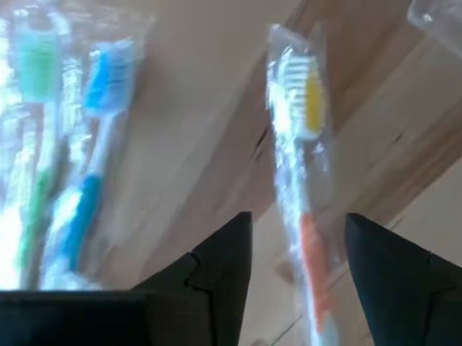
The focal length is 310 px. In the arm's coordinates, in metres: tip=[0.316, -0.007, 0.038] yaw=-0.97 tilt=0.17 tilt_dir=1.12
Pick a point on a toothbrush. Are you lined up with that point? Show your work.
Toothbrush: pixel (110, 86)
Where the gripper would land: (296, 207)
Error right in the image: about -0.079 m
Error up in the image: about 0.053 m
Image right, in the arm's axes = (cos(yaw), sin(yaw)) = (cos(-0.97), sin(-0.97)) = (0.565, -0.825)
Image up, in the arm's axes = (-sin(yaw), cos(yaw)) = (0.825, 0.565)
Move = error right * image right + error up * image up = -0.079 * (0.565, -0.825) + 0.053 * (0.825, 0.565) = (-0.001, 0.095) m
Target = tip + move = (0.316, -0.007) + (-0.001, 0.095) = (0.315, 0.088) m
Distance to move = sqrt((-0.001)^2 + 0.095^2) = 0.095 m
Lined up (within 0.02 m)? 0.095 >= 0.02, so no
